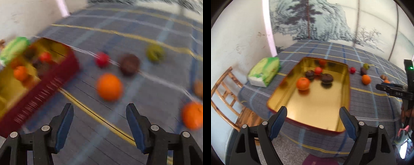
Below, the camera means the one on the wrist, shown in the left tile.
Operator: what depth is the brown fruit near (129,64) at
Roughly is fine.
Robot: about 7 in
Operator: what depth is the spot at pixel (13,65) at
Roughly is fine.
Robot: about 10 in
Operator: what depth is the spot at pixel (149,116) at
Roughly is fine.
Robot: about 6 in
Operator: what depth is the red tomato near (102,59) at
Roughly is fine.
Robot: about 8 in
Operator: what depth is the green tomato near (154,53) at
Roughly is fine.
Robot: about 8 in
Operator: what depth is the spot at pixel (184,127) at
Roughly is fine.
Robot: about 5 in
